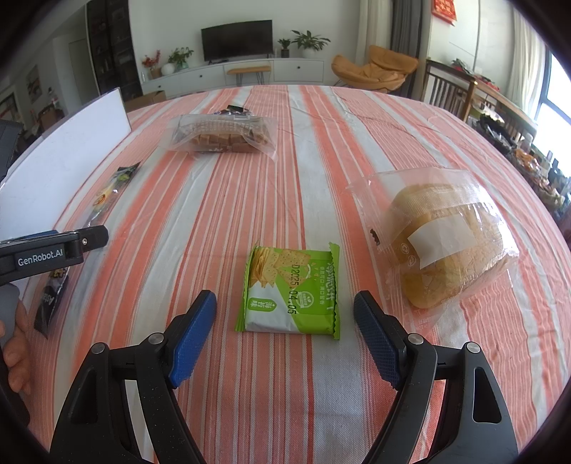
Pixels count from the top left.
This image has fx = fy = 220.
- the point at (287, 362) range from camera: 10 cm
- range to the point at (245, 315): 11 cm
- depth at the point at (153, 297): 12 cm
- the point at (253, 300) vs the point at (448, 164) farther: the point at (448, 164)
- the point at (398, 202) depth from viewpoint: 12 cm
